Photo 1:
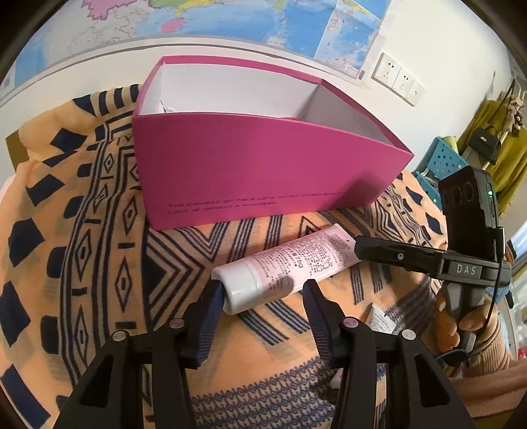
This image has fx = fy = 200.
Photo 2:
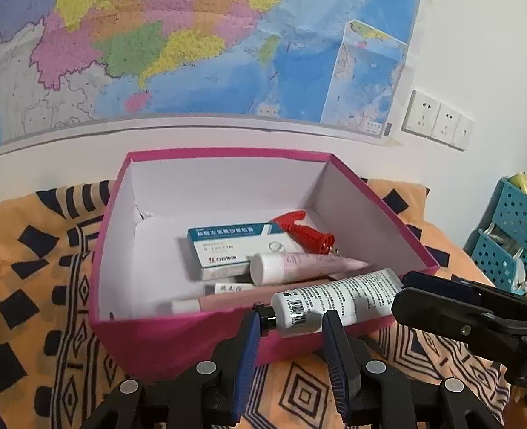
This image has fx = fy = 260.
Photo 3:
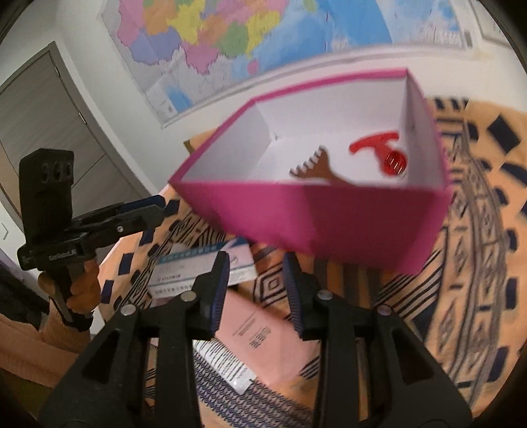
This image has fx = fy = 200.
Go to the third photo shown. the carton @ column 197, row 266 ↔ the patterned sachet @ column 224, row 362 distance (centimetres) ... 10.2
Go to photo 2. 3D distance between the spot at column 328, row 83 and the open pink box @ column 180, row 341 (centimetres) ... 38.5
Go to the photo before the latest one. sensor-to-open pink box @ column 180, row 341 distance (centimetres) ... 14.9
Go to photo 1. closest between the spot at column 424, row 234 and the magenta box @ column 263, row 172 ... magenta box @ column 263, row 172
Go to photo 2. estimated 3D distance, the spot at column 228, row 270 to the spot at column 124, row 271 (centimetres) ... 11.2
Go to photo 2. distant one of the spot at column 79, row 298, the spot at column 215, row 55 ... spot at column 215, row 55
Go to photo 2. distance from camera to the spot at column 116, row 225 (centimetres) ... 23.3
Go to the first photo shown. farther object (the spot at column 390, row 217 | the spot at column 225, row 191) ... spot at column 390, row 217
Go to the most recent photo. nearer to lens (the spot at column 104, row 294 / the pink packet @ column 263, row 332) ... pink packet @ column 263, row 332
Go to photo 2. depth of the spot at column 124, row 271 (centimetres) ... 24.0
